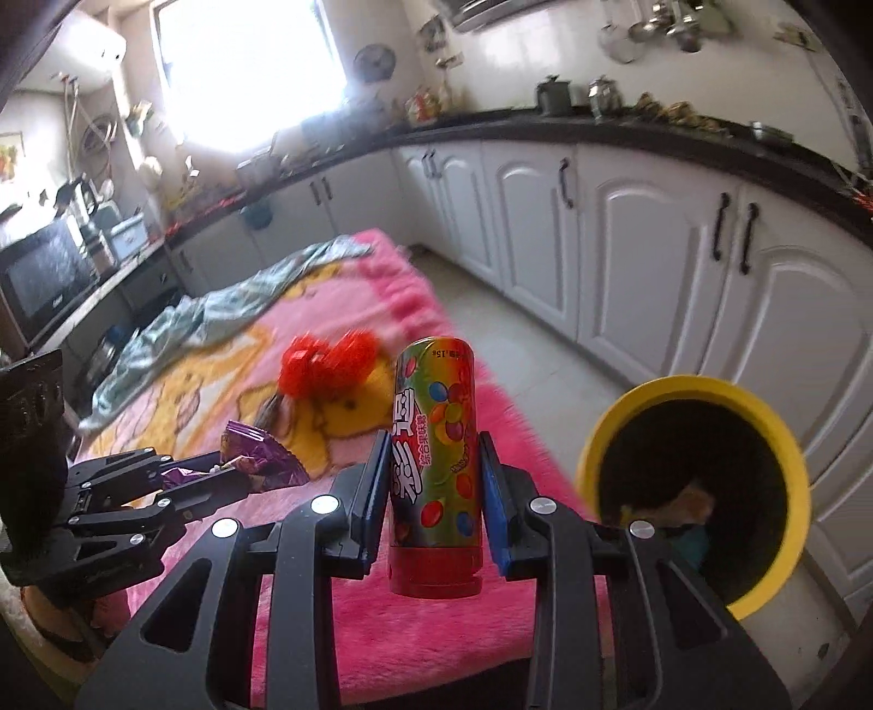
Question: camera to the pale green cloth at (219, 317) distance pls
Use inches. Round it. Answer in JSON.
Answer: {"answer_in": 21}

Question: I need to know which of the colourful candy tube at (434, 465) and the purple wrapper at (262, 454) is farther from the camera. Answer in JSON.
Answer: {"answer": "purple wrapper"}

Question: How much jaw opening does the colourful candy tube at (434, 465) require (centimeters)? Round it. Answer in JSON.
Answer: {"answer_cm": 3}

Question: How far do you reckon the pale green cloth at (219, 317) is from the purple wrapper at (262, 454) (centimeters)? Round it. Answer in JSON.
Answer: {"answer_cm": 50}

